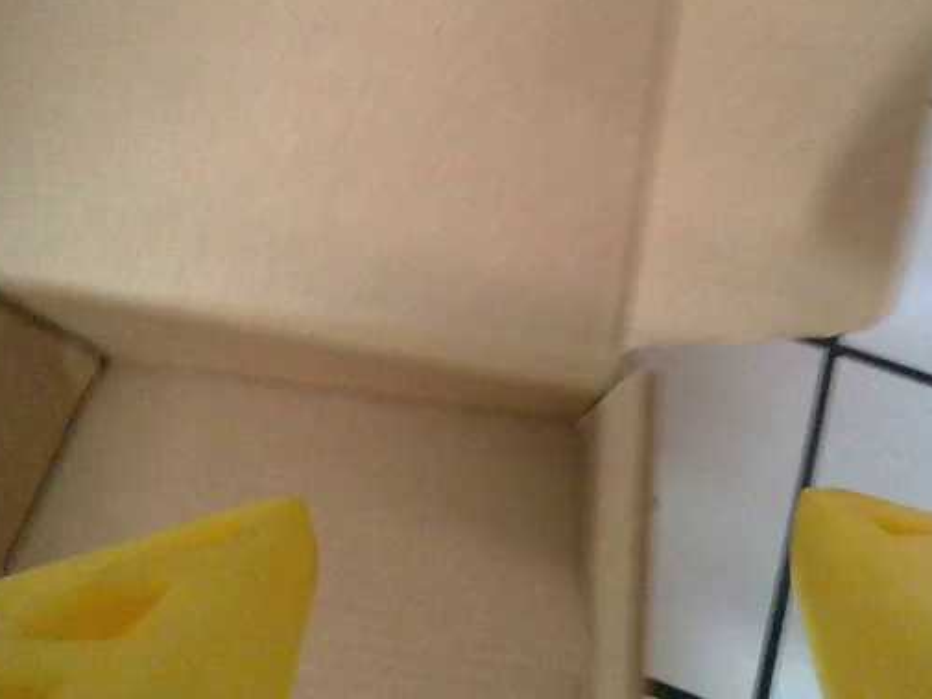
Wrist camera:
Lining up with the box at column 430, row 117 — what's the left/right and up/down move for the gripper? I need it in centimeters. Left: 2.2 cm, up: 3.5 cm.
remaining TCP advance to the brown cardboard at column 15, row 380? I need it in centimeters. Approximately 7.4 cm.
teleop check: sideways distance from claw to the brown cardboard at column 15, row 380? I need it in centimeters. Left: 12.7 cm.
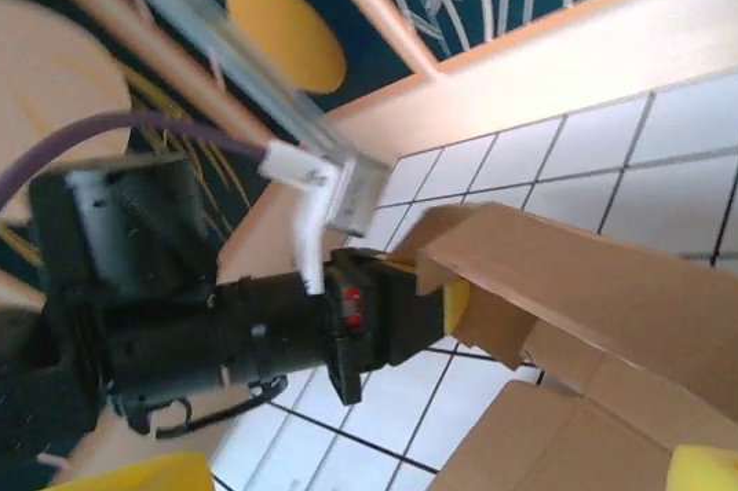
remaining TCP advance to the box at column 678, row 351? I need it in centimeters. Approximately 6.9 cm.
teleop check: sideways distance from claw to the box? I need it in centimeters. Right: 7.4 cm.
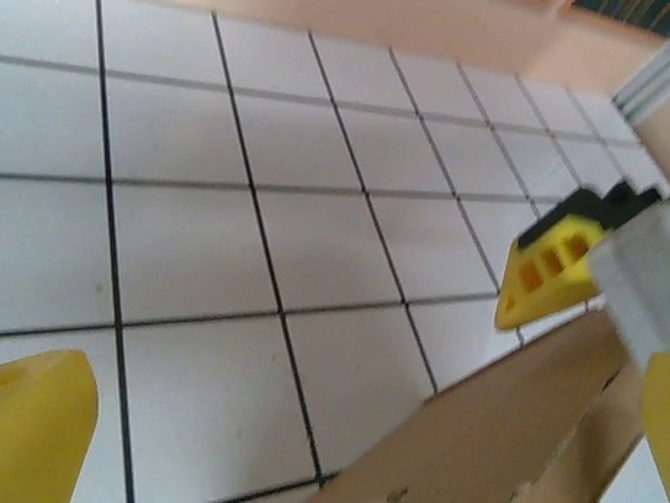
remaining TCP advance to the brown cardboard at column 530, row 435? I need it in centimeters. Approximately 5.8 cm.
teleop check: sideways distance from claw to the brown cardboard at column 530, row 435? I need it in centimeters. Right: 5.3 cm.
